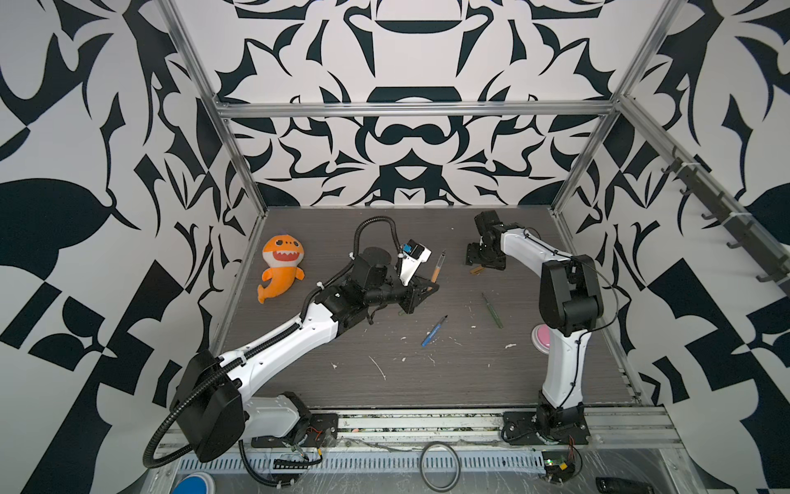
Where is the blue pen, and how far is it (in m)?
(434, 331), 0.911 m
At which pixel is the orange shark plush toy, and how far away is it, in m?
(283, 254), 0.988 m
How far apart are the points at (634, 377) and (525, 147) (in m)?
0.778
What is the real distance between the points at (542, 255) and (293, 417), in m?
0.595
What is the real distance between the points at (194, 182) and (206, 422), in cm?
71.3
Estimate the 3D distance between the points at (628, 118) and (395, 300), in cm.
83.8
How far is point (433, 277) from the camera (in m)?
0.718
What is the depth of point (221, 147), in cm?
103.5
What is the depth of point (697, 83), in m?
0.712
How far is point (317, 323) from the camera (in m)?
0.517
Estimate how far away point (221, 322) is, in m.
0.988
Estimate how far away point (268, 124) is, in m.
1.017
